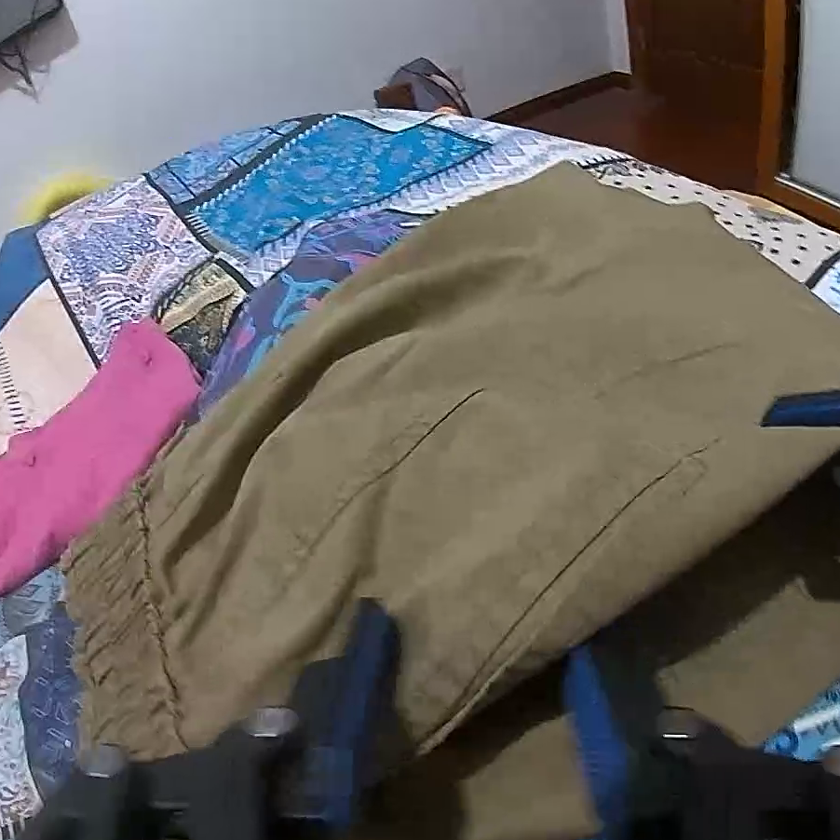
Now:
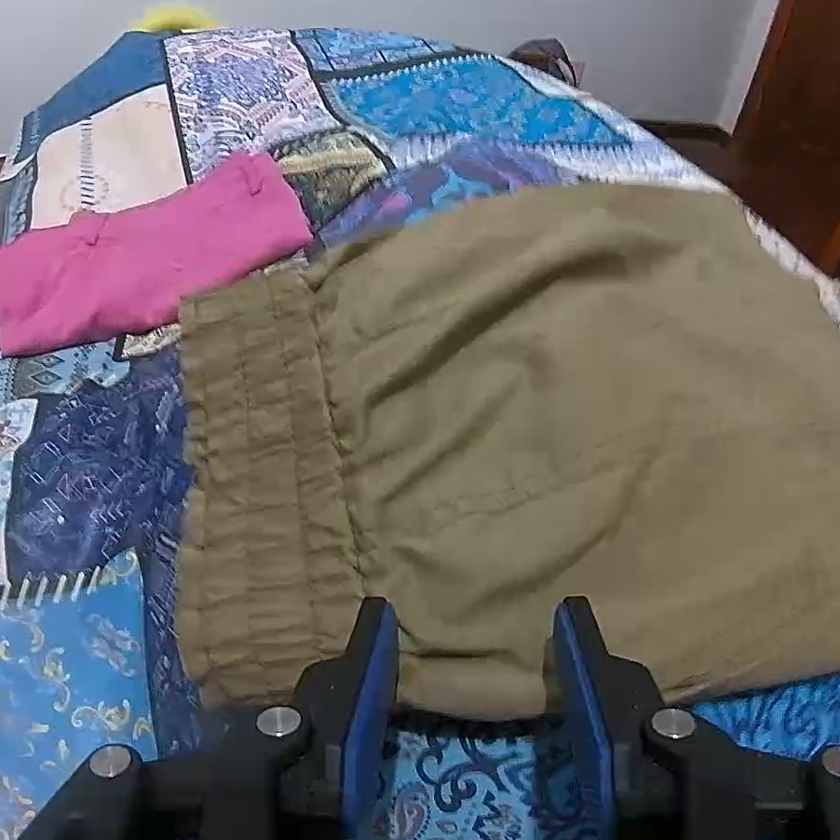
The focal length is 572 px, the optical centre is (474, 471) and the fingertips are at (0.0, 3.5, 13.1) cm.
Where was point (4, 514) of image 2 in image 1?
[24, 750]
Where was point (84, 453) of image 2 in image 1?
[69, 678]
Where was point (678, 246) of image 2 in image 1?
[486, 265]
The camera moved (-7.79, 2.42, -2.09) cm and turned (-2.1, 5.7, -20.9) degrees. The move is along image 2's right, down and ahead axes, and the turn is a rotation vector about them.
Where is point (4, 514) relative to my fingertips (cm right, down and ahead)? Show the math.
Same point in image 1: (24, 750)
Lens distortion: too large to triangulate
Depth by eye ≈ 21.9 cm
Right of the camera ≈ -24.2 cm
Down from the camera ≈ 2.2 cm
From the fingertips = (right, down, depth) − fingertips = (-24.2, 2.2, 21.9) − (0.0, 3.5, 13.1) = (-24.2, -1.3, 8.8) cm
Between the fingers? no
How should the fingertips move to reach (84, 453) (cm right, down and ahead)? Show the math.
Same point in image 1: (69, 678)
Lens distortion: too large to triangulate
Depth by eye ≈ 25.1 cm
Right of the camera ≈ -20.7 cm
Down from the camera ≈ -1.0 cm
From the fingertips = (right, down, depth) − fingertips = (-20.7, -1.0, 25.1) − (0.0, 3.5, 13.1) = (-20.7, -4.5, 12.0) cm
Between the fingers? no
